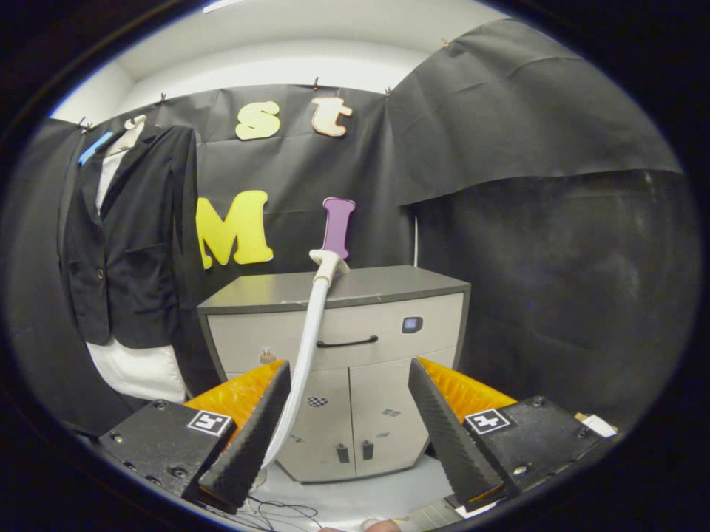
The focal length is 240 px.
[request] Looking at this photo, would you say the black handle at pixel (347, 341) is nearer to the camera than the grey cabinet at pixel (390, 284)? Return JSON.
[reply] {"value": true}
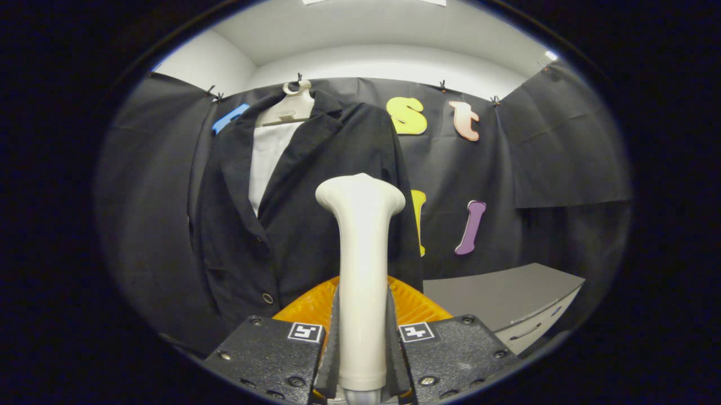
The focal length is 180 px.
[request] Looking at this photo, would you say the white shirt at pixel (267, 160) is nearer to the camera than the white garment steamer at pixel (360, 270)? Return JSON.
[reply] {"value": false}
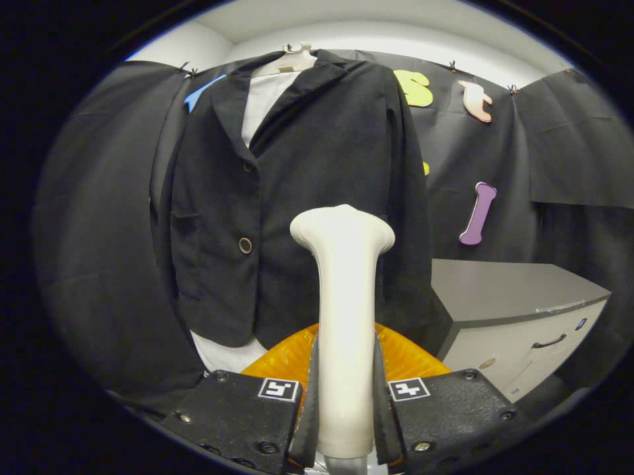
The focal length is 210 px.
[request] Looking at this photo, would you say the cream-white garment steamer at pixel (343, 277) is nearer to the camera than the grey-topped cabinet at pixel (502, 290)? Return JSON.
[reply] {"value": true}
